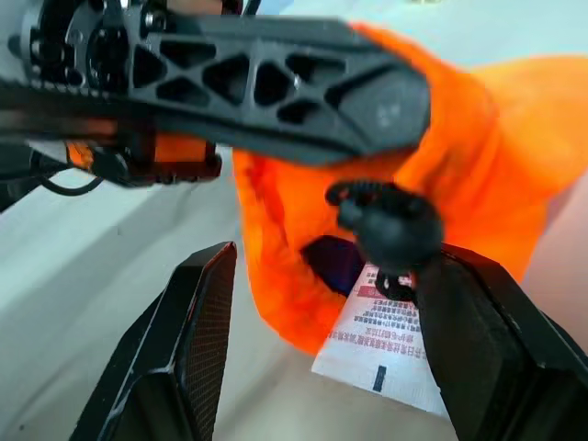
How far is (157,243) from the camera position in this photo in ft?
0.814

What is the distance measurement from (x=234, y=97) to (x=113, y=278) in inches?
8.13

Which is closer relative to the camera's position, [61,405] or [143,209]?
[61,405]

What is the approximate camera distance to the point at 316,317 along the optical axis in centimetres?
12.7

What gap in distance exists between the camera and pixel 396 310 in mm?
110

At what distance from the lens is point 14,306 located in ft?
0.891

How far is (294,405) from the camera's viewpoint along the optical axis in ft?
0.399

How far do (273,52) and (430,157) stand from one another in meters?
0.037

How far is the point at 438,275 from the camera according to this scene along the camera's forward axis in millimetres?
81

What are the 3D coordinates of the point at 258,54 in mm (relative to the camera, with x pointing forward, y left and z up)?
(70, 6, 32)

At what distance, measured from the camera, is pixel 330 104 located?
0.223 feet

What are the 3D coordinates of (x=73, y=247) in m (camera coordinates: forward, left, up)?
(0.302, 0.180, -0.023)

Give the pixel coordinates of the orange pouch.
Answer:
(460, 166)

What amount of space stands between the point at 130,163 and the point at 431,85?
0.228ft

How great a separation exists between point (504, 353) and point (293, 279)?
7.2 cm

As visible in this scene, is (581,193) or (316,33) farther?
(581,193)

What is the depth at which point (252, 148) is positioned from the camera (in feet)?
0.251

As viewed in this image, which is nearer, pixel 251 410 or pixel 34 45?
pixel 34 45
